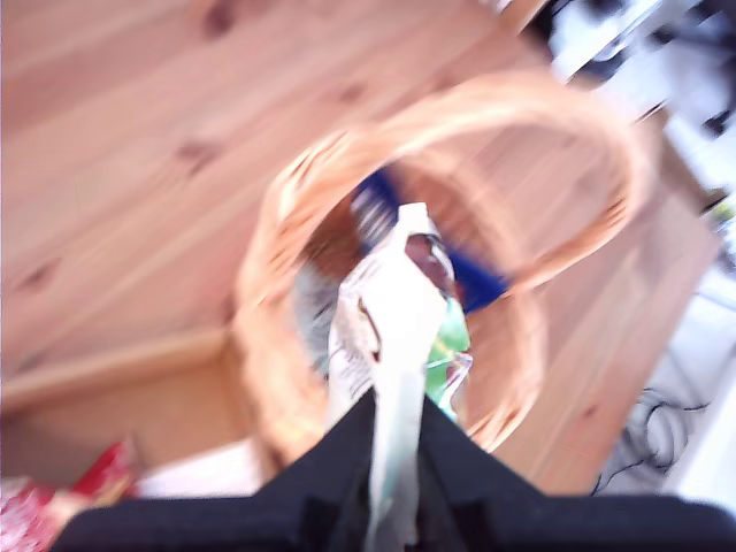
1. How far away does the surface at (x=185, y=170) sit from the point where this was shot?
41.4 centimetres
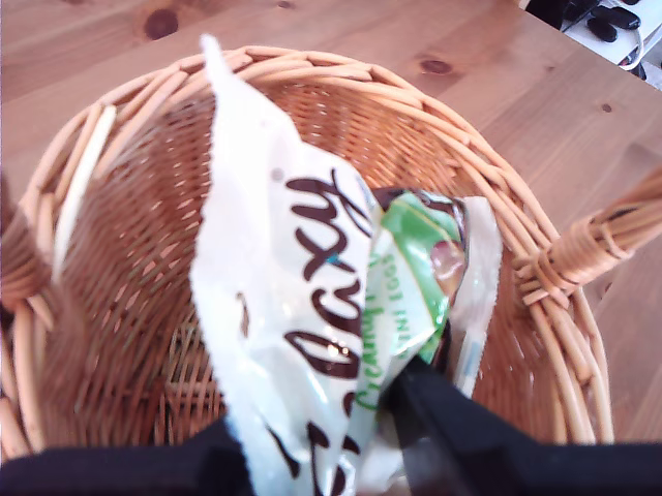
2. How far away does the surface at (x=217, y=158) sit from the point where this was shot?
7.6 centimetres
